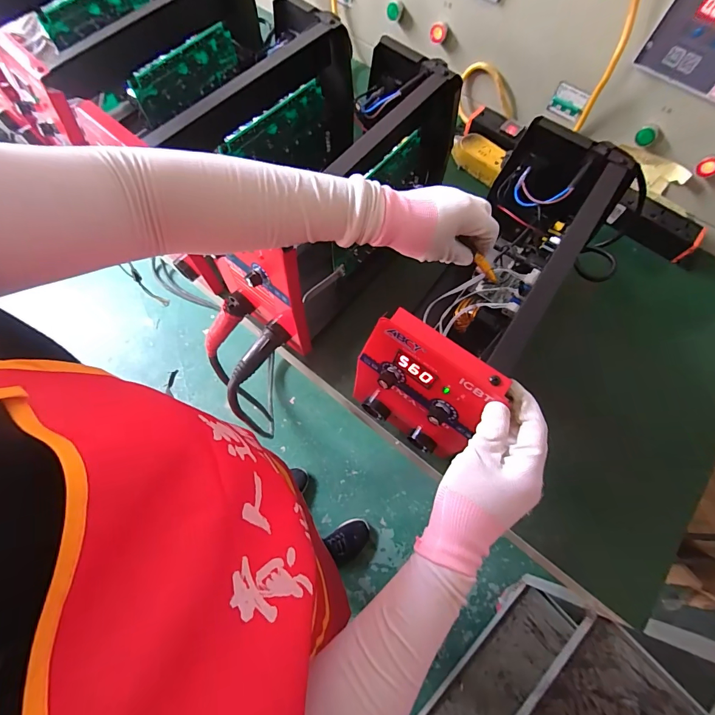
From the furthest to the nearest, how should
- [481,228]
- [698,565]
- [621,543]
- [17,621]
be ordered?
1. [698,565]
2. [621,543]
3. [481,228]
4. [17,621]

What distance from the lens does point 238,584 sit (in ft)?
0.733

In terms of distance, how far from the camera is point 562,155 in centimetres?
43.2

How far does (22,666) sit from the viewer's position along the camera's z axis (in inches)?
5.11

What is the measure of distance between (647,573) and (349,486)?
91.9 cm

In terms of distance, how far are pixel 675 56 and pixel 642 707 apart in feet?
3.682

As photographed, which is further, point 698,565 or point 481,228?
point 698,565

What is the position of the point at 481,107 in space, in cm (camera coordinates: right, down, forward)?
(23.9, -48.1, 70.7)

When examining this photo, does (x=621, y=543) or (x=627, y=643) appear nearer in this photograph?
(x=621, y=543)

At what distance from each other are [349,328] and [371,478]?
84.3cm

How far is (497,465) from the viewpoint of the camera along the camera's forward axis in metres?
0.290

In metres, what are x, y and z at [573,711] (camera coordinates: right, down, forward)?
(0.407, 0.669, 0.693)

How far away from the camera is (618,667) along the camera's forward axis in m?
0.716

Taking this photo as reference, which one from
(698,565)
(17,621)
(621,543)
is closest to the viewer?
(17,621)

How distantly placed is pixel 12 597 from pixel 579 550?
560 mm

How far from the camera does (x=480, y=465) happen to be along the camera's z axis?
28.8 centimetres

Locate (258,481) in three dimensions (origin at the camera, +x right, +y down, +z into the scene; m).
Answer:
(-0.077, 0.097, 0.287)

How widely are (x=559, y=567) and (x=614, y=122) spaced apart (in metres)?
0.701

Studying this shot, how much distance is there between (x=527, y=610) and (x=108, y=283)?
1.913 metres

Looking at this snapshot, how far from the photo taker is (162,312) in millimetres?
1533

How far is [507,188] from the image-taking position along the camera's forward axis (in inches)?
18.57

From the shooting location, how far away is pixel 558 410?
912 millimetres

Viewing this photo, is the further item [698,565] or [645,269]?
[698,565]
